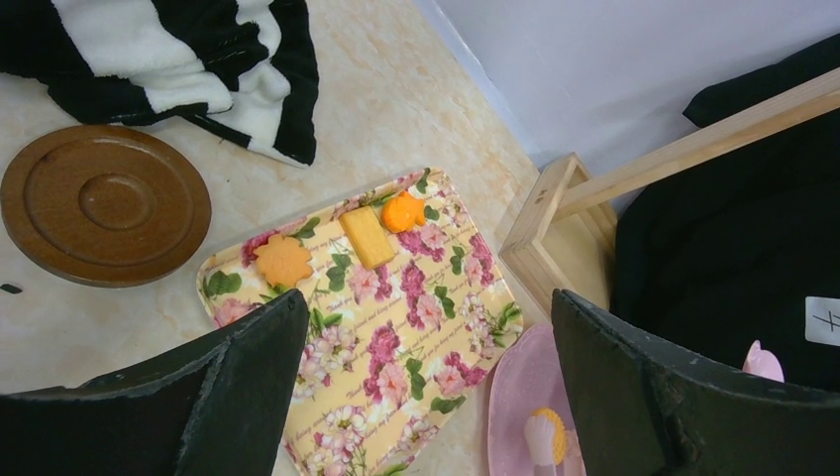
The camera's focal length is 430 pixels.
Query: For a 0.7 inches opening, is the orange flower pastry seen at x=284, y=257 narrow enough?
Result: no
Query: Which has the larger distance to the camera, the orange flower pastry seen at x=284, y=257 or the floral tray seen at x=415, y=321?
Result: The floral tray.
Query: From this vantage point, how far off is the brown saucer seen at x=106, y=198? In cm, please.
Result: Looks like 27.2 centimeters.
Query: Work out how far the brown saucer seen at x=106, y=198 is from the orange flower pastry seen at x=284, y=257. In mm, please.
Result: Around 119 millimeters, point to point.
